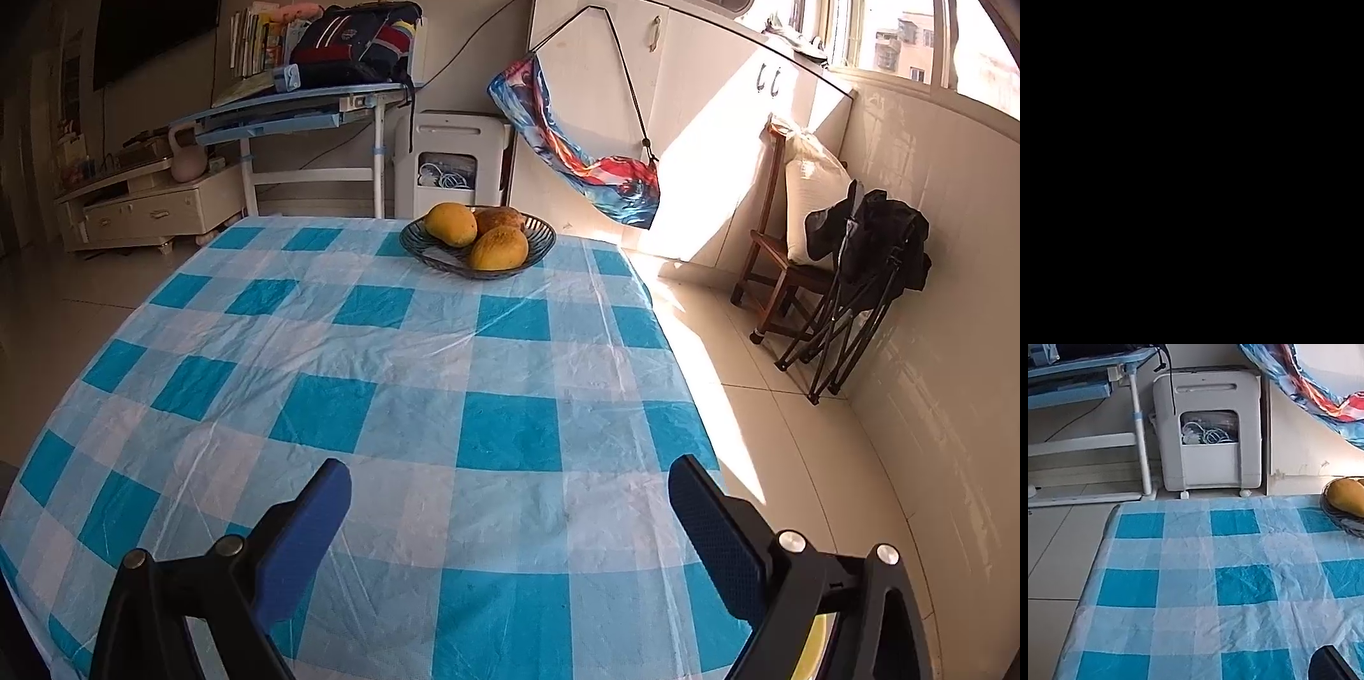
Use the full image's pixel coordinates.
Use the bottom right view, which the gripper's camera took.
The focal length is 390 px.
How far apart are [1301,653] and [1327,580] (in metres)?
0.099

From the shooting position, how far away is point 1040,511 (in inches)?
58.32

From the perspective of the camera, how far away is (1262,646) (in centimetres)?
29.6

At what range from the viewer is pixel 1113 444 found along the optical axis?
1370 mm

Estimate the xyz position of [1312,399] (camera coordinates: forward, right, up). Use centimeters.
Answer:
(118.9, 38.0, 36.3)

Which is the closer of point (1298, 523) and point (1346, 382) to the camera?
point (1298, 523)

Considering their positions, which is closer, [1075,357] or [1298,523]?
[1298,523]

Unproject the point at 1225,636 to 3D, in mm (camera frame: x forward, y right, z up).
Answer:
(308, 26, -101)

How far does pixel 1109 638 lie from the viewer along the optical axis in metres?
0.307

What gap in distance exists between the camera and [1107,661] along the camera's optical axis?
11.21 inches

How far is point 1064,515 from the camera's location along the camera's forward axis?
4.712ft

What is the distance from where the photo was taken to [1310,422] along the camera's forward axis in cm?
129.4

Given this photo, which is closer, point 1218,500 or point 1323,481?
point 1218,500

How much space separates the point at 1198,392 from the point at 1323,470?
52.8 centimetres

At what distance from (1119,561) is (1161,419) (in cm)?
96.8

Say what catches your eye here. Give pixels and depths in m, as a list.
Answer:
- table [1278, 610]: 0.331 m
- blue study desk [1031, 396]: 1.028 m

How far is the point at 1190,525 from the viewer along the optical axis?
461 millimetres

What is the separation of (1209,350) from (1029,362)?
0.675m
